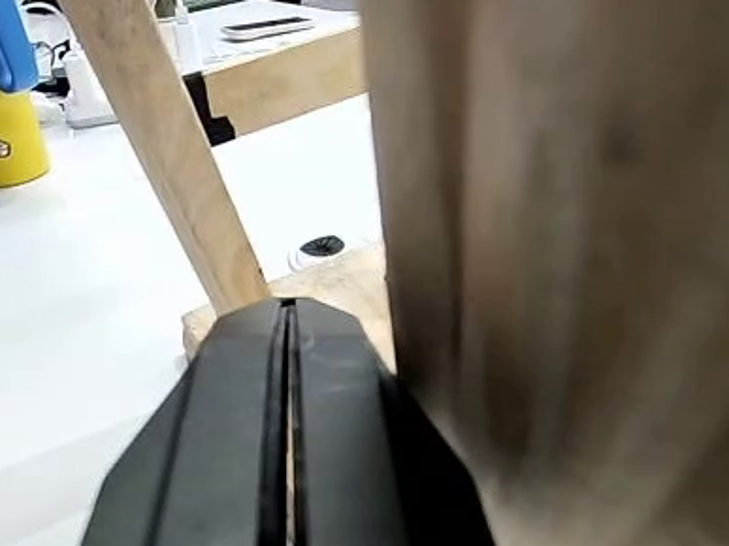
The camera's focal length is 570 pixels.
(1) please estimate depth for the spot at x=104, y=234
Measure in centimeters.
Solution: 40.0 cm
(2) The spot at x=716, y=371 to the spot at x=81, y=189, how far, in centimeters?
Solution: 50.4 cm
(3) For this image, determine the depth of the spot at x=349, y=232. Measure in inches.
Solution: 15.2 in
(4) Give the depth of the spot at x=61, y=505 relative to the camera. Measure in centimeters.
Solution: 21.2 cm
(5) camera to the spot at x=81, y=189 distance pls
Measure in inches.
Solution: 18.7 in
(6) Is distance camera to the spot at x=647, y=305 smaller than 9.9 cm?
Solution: yes
